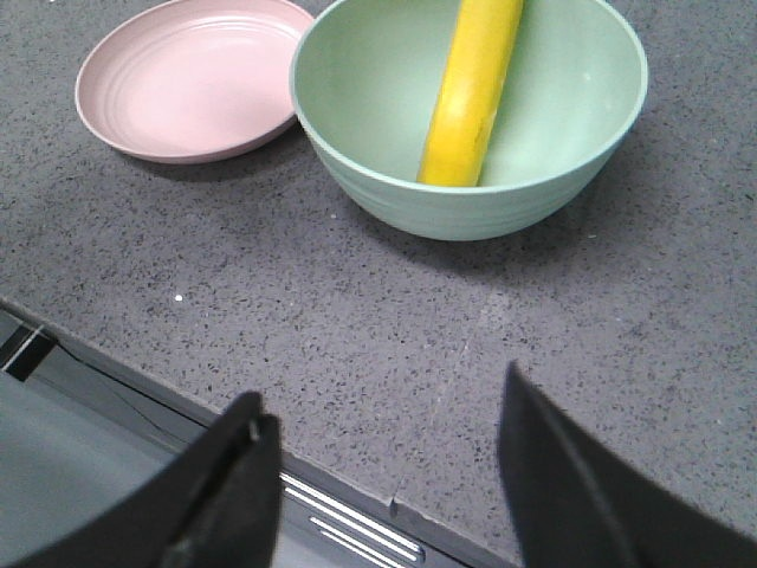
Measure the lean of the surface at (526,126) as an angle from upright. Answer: Approx. 63°.
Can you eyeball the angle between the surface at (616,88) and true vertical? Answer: Approx. 15°.
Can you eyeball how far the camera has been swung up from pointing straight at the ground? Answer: Approx. 33°.
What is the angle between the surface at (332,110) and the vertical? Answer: Approx. 23°.
